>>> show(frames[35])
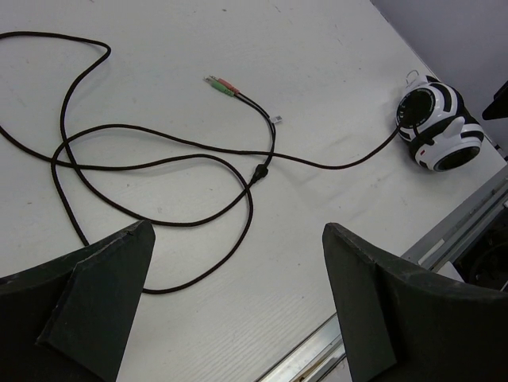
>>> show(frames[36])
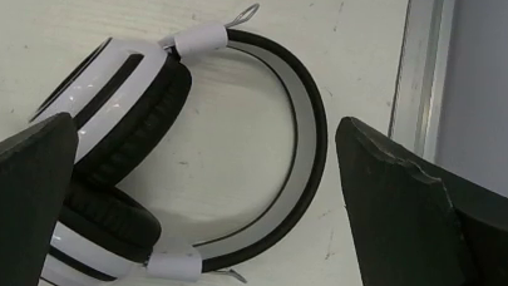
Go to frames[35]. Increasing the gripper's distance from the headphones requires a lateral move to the left.
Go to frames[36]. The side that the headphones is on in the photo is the left.
